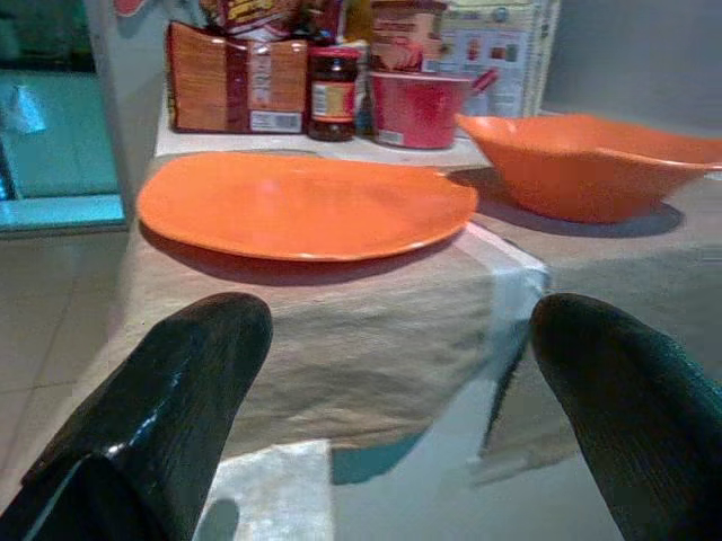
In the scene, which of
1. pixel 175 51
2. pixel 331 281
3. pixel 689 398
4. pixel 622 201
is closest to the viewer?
pixel 689 398

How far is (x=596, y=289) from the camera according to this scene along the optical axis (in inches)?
11.12

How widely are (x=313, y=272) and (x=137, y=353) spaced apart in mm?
167

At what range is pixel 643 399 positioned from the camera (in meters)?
0.068

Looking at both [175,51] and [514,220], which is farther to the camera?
[175,51]

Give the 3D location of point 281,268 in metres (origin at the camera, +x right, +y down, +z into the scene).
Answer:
(-0.044, -0.002, 0.237)

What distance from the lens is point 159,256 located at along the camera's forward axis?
23.8 cm

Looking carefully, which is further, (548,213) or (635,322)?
(548,213)

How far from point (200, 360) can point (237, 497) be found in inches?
8.16

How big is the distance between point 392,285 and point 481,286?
0.169 feet

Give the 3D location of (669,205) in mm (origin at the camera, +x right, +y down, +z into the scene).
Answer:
(240, -53, 360)

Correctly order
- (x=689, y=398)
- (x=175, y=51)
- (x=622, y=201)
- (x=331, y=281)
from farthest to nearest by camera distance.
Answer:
(x=175, y=51), (x=622, y=201), (x=331, y=281), (x=689, y=398)

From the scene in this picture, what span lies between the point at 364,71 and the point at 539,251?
15.69 inches

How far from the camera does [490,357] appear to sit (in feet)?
0.933

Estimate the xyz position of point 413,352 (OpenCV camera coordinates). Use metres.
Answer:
(0.025, 0.043, 0.243)

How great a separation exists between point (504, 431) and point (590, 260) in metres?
0.144

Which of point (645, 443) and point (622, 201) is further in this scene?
point (622, 201)

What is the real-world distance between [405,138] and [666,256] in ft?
1.053

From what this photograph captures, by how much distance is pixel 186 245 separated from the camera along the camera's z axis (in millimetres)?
248

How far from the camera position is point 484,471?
1.200 feet

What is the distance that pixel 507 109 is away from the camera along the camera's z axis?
58.7 centimetres

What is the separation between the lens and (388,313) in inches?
9.08

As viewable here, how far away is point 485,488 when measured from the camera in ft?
1.234
